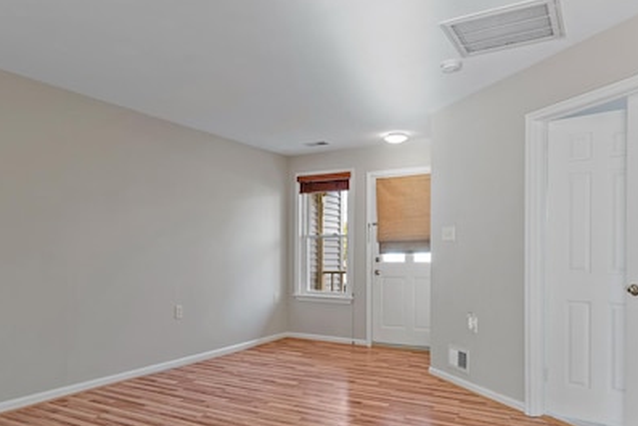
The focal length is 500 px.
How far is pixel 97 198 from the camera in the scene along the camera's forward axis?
432 cm

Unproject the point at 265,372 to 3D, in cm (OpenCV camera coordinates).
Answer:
(-53, 159, 486)

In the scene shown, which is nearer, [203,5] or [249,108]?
[203,5]

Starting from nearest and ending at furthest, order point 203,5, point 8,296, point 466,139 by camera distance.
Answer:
point 203,5
point 8,296
point 466,139

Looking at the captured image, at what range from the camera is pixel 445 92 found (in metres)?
4.46

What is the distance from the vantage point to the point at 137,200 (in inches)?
186

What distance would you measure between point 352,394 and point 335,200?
3488 millimetres

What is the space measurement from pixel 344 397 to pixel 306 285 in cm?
303

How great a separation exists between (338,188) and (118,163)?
3030mm

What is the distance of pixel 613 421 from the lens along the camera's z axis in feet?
11.2

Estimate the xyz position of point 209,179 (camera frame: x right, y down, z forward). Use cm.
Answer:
(-125, -37, 565)

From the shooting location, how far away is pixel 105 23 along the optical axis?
9.71 ft

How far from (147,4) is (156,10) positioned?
0.08 metres

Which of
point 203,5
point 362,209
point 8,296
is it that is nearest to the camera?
point 203,5

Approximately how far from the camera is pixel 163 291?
493cm

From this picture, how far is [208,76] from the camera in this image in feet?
12.7

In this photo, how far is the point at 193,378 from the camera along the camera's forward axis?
14.9 ft

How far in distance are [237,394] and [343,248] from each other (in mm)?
3274

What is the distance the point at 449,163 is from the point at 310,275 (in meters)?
2.89

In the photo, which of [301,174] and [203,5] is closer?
[203,5]

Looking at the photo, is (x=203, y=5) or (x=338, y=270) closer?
(x=203, y=5)

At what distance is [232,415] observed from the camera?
3484mm

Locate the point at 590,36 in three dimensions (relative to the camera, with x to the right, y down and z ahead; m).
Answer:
(1.66, -1.08, 3.40)
